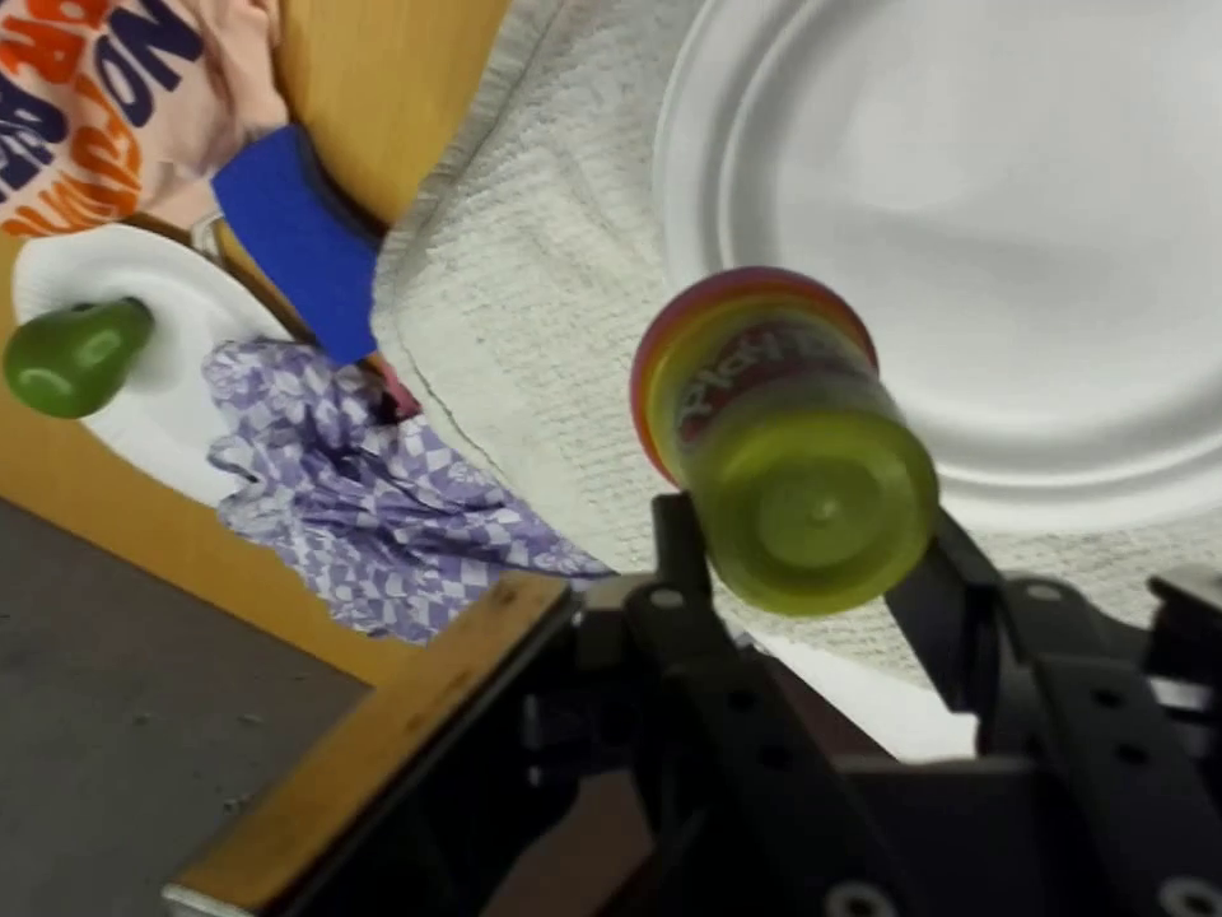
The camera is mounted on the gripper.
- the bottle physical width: 34mm
